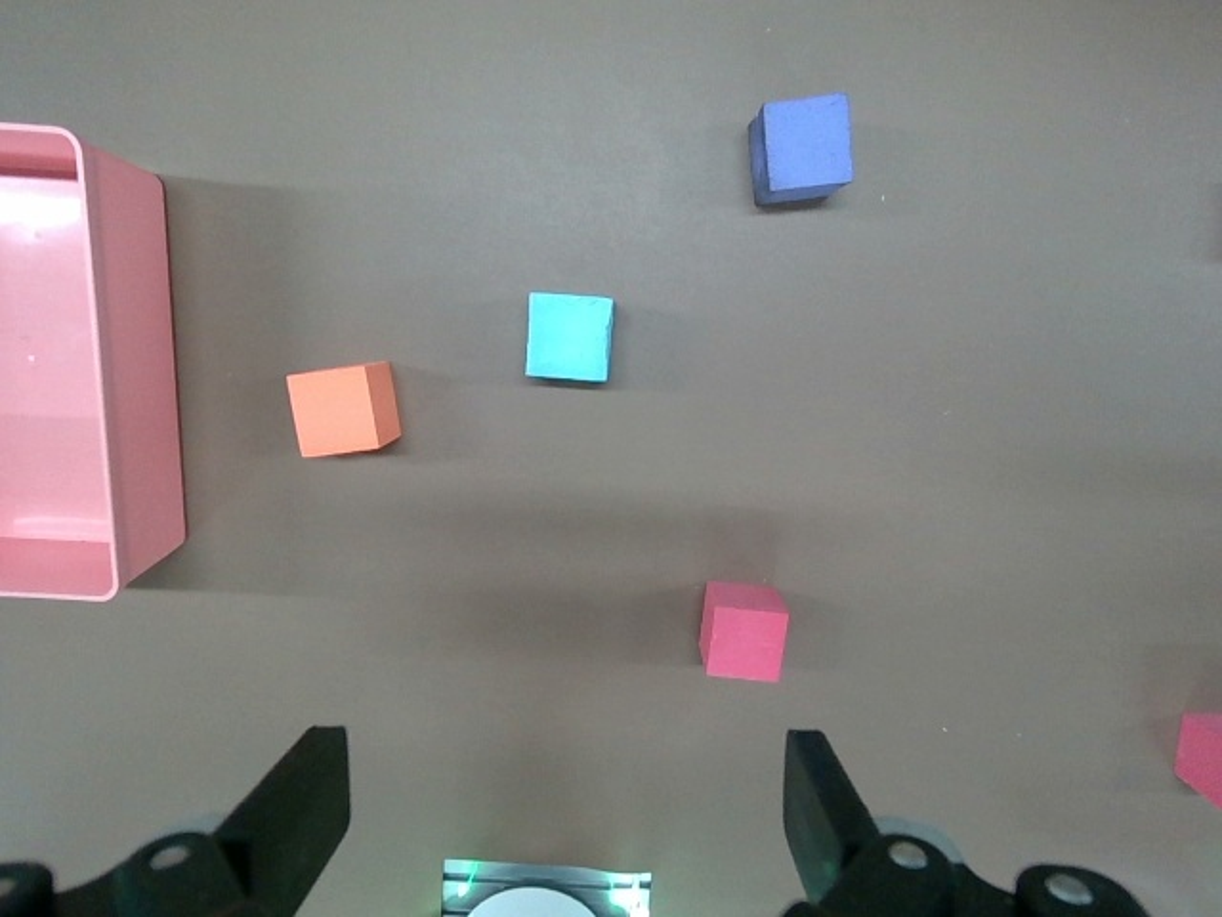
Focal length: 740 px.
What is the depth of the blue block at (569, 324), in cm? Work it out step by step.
Real span ~ 5.9 cm
Opposite edges: (566, 378), (572, 295)
Apparent span = sqrt((572 - 566)**2 + (378 - 295)**2) = 83 px
Distance = focal length * real span / apparent span = 740 * 5.9 / 83 = 52.6 cm
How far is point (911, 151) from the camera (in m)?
0.566
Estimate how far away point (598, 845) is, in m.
0.683
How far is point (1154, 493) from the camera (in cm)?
61.9
